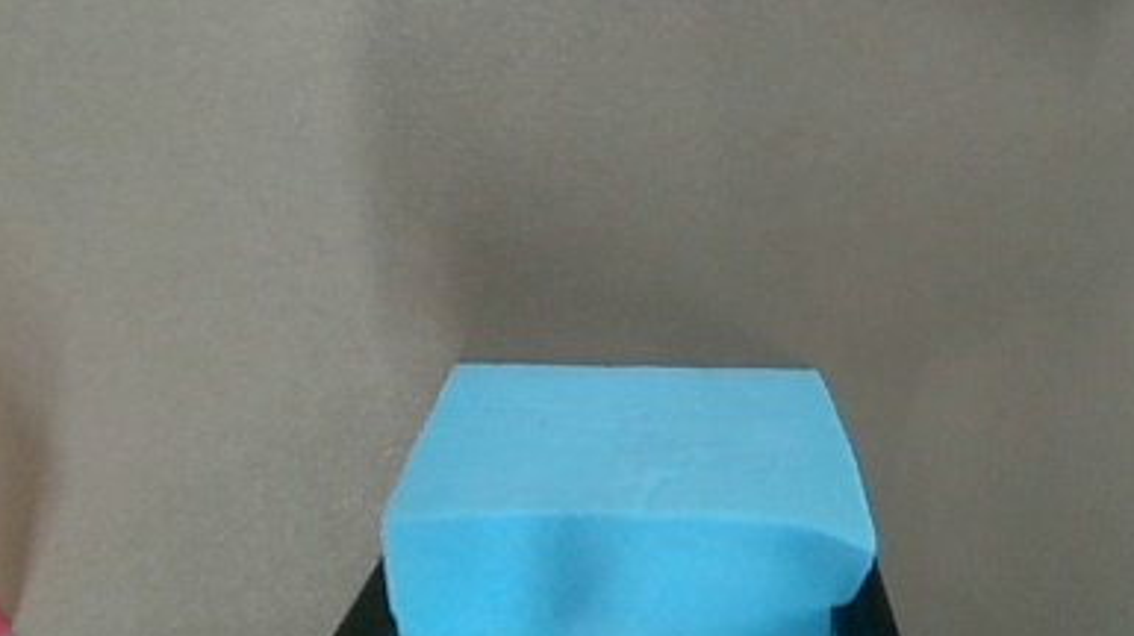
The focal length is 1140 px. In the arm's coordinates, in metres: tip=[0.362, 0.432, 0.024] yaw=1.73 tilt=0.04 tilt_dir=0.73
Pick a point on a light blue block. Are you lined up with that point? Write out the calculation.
Light blue block: at (617, 610)
Going straight down, the gripper lands at: (627, 598)
Offset right in the picture ~ 0.001 m
Offset up in the picture ~ 0.017 m
Picture right, in the arm's axes = (cos(yaw), sin(yaw)) = (cos(1.73), sin(1.73)) = (-0.159, 0.987)
Picture up, in the arm's axes = (-sin(yaw), cos(yaw)) = (-0.987, -0.159)
Move = offset right * picture right + offset up * picture up = 0.001 * (-0.159, 0.987) + 0.017 * (-0.987, -0.159) = (-0.017, -0.002) m
New position = tip + move = (0.362, 0.432) + (-0.017, -0.002) = (0.345, 0.430) m
Length of the move = sqrt((-0.017)**2 + (-0.002)**2) = 0.017 m
Lined up (within 0.02 m)? 0.017 < 0.02, so yes
